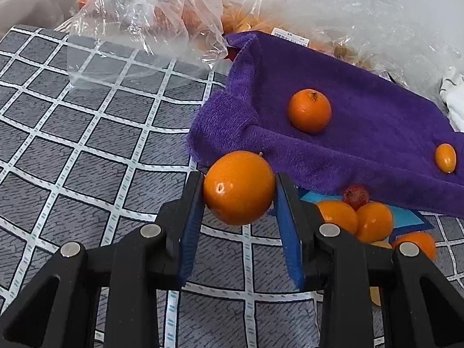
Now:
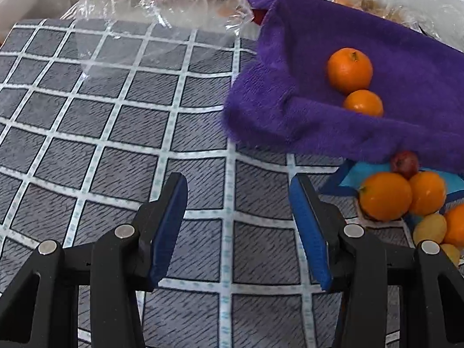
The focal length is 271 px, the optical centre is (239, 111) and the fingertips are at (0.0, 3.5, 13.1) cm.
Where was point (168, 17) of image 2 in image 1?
[151, 44]
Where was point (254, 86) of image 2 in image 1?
[219, 112]
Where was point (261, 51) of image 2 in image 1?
[230, 84]
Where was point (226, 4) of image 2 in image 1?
[206, 39]
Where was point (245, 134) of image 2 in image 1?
[206, 155]
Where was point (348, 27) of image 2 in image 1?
[318, 71]
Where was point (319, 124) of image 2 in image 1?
[274, 152]
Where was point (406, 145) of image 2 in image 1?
[359, 178]
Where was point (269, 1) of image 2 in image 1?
[244, 41]
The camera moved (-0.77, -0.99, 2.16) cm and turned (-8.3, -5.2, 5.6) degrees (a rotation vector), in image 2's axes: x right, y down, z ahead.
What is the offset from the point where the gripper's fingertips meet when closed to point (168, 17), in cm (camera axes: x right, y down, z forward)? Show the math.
Match in image 1: (151, 44)
Lens distortion: small
With the camera's turn undone = (151, 44) rotated by (8.3, 5.2, -5.6) degrees = (166, 11)
Parallax in y = 11 − 17 = -6 px, too small to triangulate
Depth ≈ 24.9 cm
Right of the camera ≈ -7.0 cm
Down from the camera ≈ -9.3 cm
Offset = (right, down, depth) − fingertips = (-7.0, -9.3, 24.9) − (0.0, 3.5, 13.1) = (-7.0, -12.8, 11.8) cm
Between the fingers? no
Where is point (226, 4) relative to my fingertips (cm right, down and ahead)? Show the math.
Match in image 1: (206, 39)
Lens distortion: small
With the camera's turn undone = (206, 39) rotated by (8.3, 5.2, -5.6) degrees = (221, -2)
Parallax in y = -2 − 4 = -6 px, too small to triangulate
Depth ≈ 24.7 cm
Right of the camera ≈ -1.2 cm
Down from the camera ≈ -10.4 cm
Offset = (right, down, depth) − fingertips = (-1.2, -10.4, 24.7) − (0.0, 3.5, 13.1) = (-1.2, -13.9, 11.6) cm
Between the fingers? no
